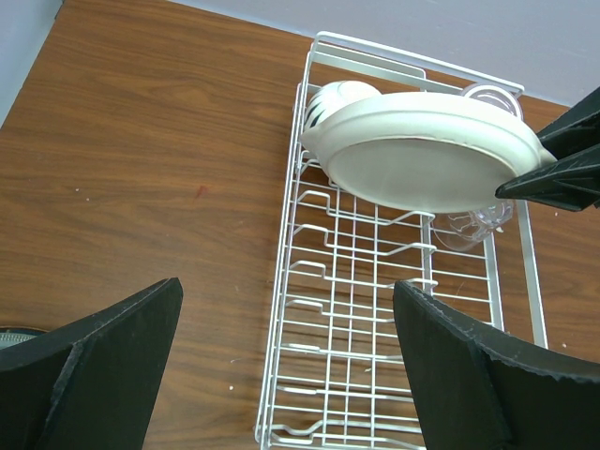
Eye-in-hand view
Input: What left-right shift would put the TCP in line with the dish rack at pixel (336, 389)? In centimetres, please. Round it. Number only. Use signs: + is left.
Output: -4
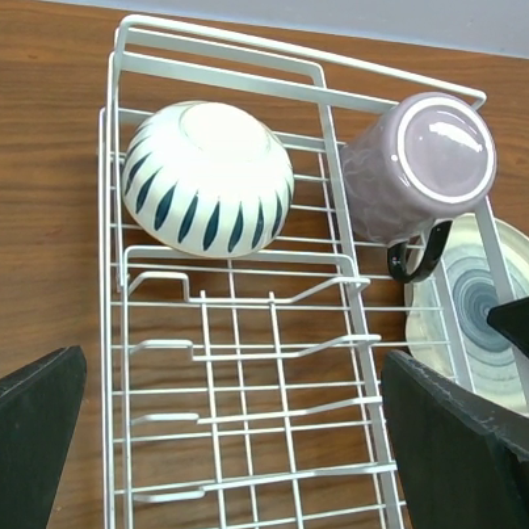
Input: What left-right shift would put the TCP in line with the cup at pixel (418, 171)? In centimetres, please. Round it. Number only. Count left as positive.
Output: -11
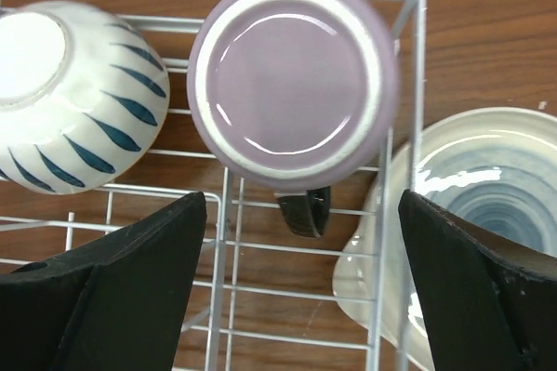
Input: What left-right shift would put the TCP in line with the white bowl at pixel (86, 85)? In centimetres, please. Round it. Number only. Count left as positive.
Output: +10
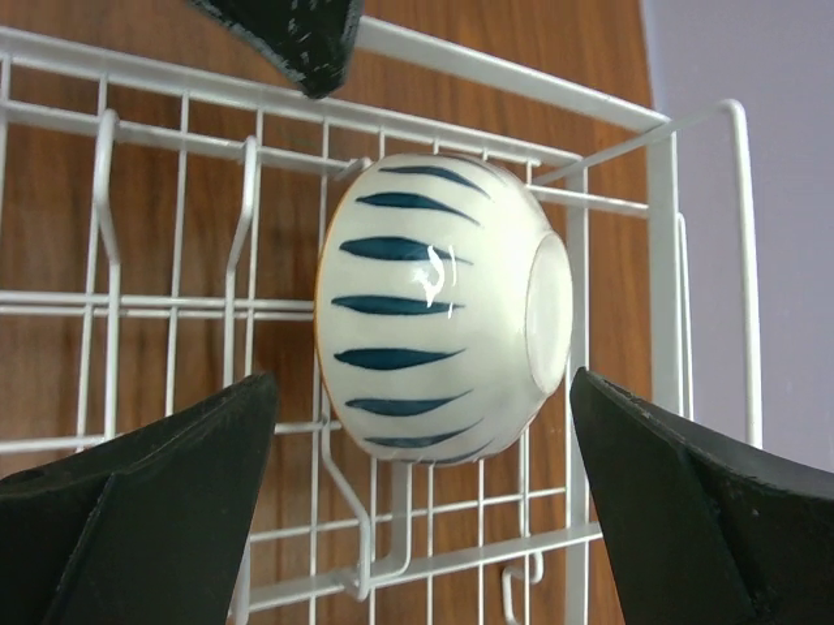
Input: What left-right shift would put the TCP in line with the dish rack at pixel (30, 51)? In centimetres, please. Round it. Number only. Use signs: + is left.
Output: +13
